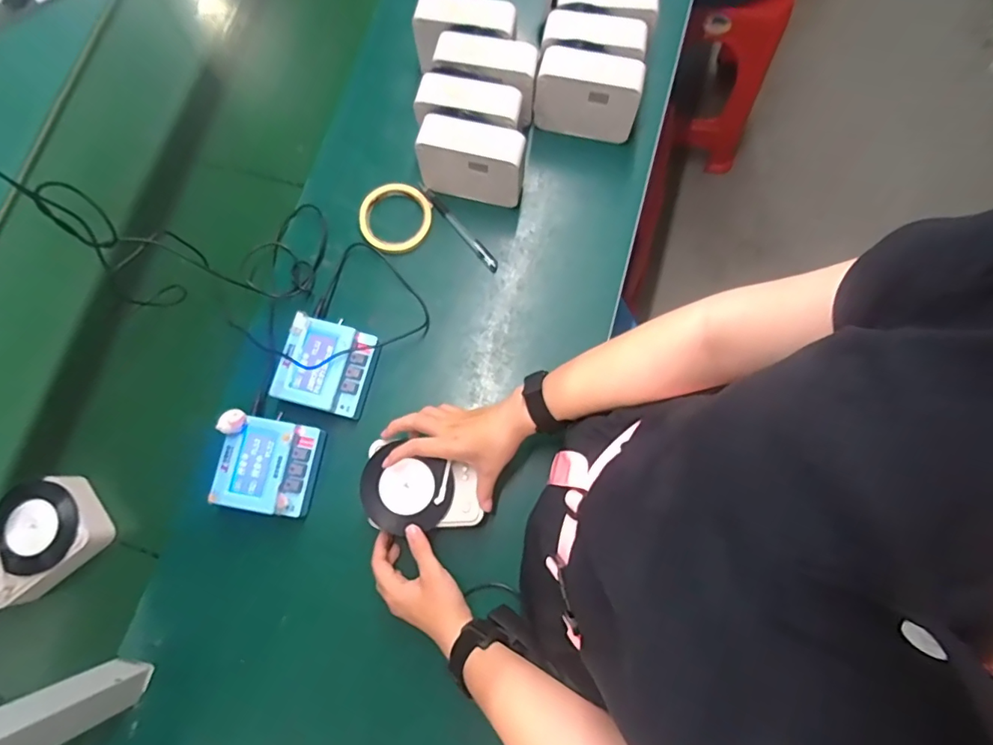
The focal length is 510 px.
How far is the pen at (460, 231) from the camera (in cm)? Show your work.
Edges: (425, 189), (497, 270)
Physical size across the line of sight ≈ 14.2 cm
Apparent size = √((497 − 425)² + (270 − 189)²) = 108 px
Depth = focal length × physical size ÷ apparent size = 510 × 14.2 ÷ 108 = 67.1 cm
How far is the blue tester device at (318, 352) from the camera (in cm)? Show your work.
Edges: (282, 352), (369, 376)
Physical size across the line of sight ≈ 10.8 cm
Apparent size = √((369 − 282)² + (376 − 352)²) = 90 px
Depth = focal length × physical size ÷ apparent size = 510 × 10.8 ÷ 90 = 61.2 cm
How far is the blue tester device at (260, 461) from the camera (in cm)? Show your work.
Edges: (219, 457), (315, 476)
Physical size across the line of sight ≈ 11.2 cm
Apparent size = √((315 − 219)² + (476 − 457)²) = 98 px
Depth = focal length × physical size ÷ apparent size = 510 × 11.2 ÷ 98 = 58.3 cm
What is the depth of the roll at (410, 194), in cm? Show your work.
Edges: (358, 218), (432, 218)
Physical size across the line of sight ≈ 9.8 cm
Apparent size = 432 − 358 = 74 px
Depth = focal length × physical size ÷ apparent size = 510 × 9.8 ÷ 74 = 67.5 cm
